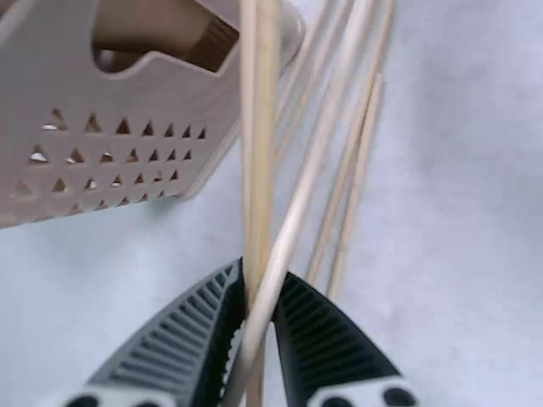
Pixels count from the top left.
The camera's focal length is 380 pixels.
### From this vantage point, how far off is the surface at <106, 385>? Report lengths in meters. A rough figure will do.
Around 0.08 meters.

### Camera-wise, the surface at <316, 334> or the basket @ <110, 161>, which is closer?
The surface at <316, 334>.

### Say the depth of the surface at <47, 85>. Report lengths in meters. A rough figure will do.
Approximately 0.11 meters.

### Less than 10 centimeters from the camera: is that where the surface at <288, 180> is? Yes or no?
No

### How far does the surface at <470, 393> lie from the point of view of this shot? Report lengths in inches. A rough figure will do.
I'd say 8 inches.

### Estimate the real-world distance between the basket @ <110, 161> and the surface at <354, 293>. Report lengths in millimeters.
They're about 150 millimeters apart.

